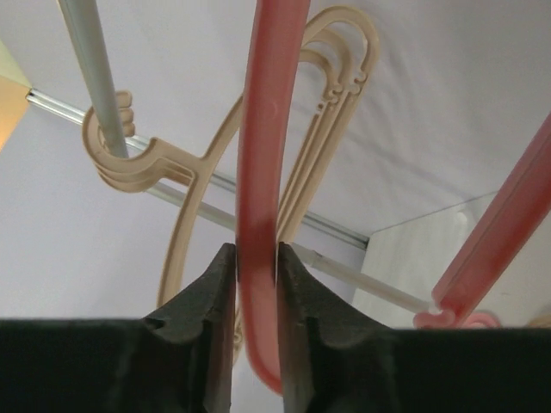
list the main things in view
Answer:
pink and beige hangers, grey rods, black gripper fingers
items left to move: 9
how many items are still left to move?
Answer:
There are 9 items left to move.
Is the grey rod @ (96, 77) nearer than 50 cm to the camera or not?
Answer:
yes
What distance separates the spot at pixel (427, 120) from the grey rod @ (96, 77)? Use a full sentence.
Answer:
Between the spot at pixel (427, 120) and the grey rod @ (96, 77), the distance is 43.5 cm.
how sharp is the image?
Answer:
a bit soft and blurry
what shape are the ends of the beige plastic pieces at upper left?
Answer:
curved, like open hooks
